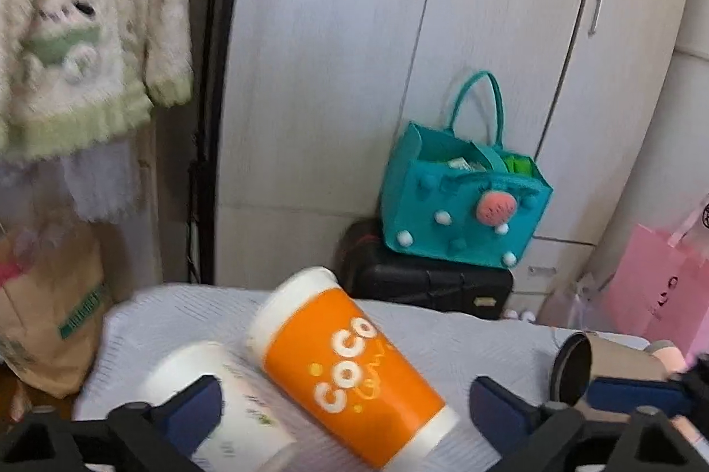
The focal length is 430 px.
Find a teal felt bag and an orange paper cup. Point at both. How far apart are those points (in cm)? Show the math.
Teal felt bag: pixel (456, 200), depth ~ 71.7 cm
Orange paper cup: pixel (312, 339), depth ~ 26.0 cm
Offset across the image ~ 27.8 cm
Depth offset = 71.7 - 26.0 = 45.7 cm
Straight-line distance = sqrt(offset across the image**2 + depth offset**2) = sqrt(27.8**2 + 45.7**2) = 53.5 cm
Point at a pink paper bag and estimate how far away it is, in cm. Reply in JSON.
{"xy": [667, 290], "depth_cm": 76.9}
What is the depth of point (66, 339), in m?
0.779
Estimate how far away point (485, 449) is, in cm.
29.6
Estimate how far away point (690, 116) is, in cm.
75.2
